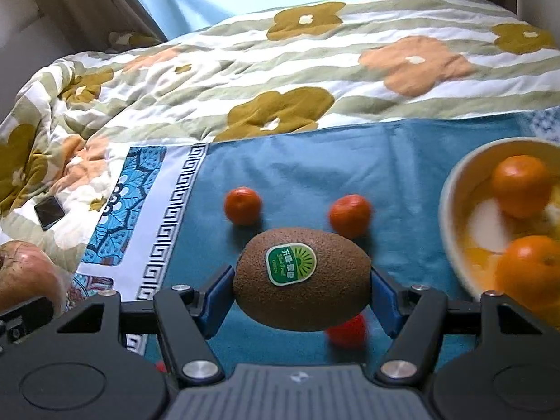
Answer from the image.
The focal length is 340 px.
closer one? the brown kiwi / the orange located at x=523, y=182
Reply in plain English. The brown kiwi is closest.
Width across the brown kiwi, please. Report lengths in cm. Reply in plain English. Somewhere near 5.3 centimetres.
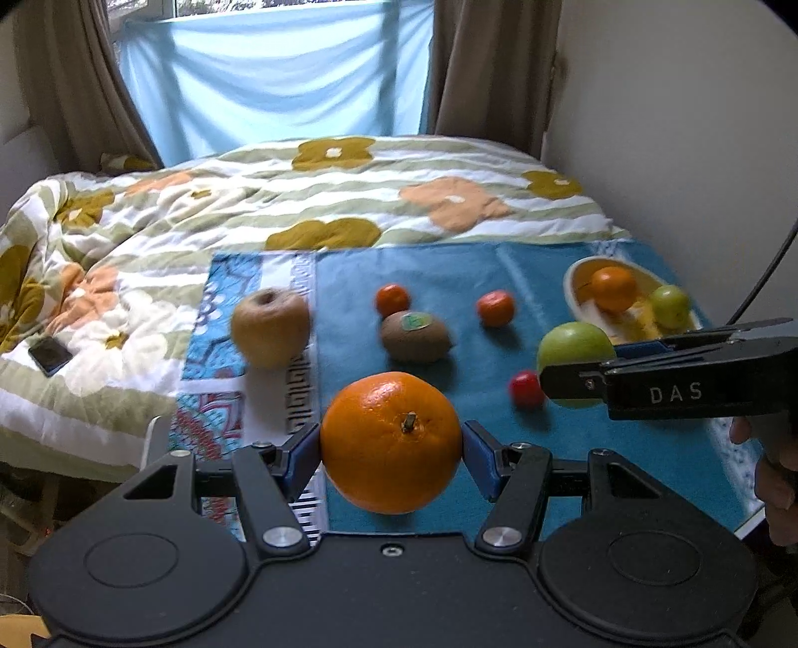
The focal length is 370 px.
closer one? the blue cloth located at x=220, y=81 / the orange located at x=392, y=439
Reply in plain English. The orange is closest.
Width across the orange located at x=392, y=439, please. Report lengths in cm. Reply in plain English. Somewhere near 5.2 centimetres.
